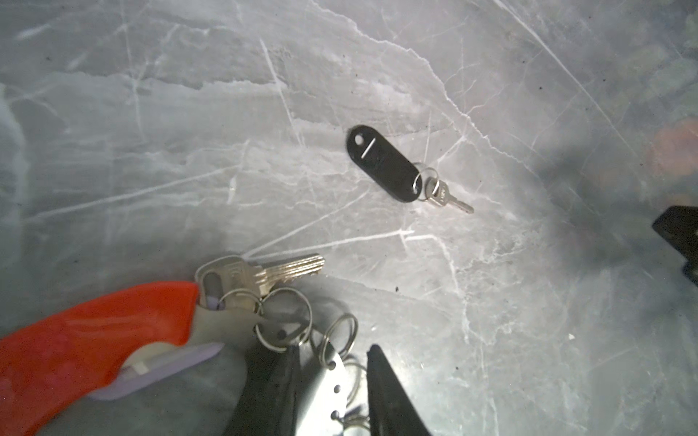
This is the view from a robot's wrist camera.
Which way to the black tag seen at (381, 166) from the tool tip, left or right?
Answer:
I'd say right.
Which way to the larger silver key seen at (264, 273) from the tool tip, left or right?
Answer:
I'd say left.
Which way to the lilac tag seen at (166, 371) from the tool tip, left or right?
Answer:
I'd say left.
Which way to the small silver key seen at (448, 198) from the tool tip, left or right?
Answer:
I'd say right.
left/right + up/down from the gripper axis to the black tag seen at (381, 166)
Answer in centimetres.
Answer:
It's 2.6 cm right and 5.4 cm up in the gripper's frame.
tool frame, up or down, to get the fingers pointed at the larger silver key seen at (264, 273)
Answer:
Move the gripper up.
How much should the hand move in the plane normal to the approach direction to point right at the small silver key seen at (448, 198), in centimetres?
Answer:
Shift 6.8 cm right and 3.4 cm up.
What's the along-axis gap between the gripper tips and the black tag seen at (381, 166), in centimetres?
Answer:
Around 6.6 cm to go.
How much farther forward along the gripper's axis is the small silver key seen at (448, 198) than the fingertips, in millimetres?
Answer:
Roughly 71 mm.
